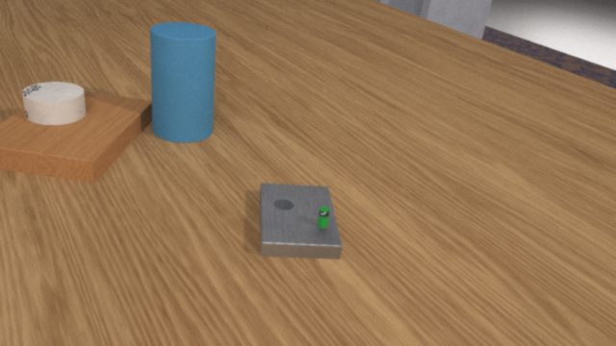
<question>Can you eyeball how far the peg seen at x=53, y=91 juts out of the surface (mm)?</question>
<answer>~18 millimetres</answer>
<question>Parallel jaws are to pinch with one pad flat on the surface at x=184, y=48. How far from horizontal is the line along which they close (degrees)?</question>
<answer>~0 deg</answer>
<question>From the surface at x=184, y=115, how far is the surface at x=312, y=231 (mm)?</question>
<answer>~158 millimetres</answer>
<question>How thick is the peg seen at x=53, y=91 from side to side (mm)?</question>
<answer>~42 millimetres</answer>
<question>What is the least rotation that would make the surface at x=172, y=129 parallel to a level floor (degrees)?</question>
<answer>~90 deg</answer>
